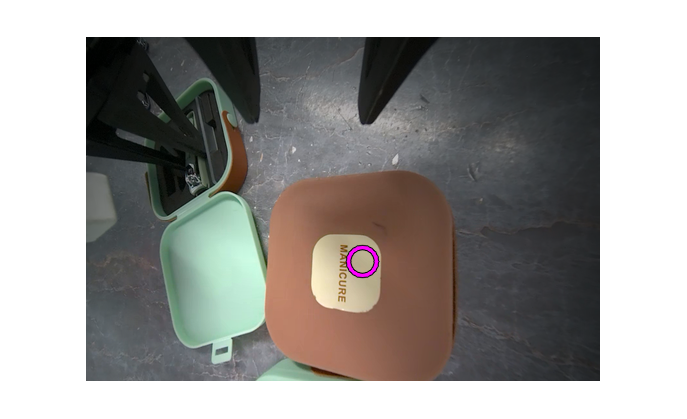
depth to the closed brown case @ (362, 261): 119 millimeters.
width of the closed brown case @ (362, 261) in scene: 105 millimeters.
